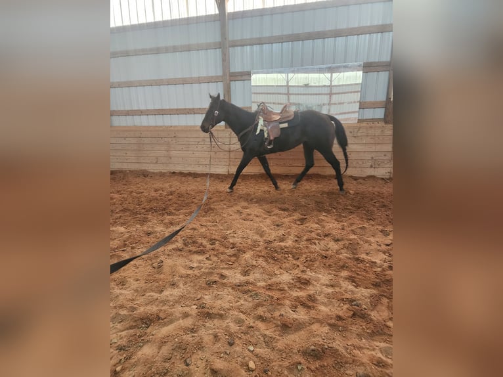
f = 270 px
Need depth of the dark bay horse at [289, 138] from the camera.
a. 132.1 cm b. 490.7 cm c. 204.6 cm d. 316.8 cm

b.

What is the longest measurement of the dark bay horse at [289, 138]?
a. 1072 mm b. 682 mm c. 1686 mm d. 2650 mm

d.

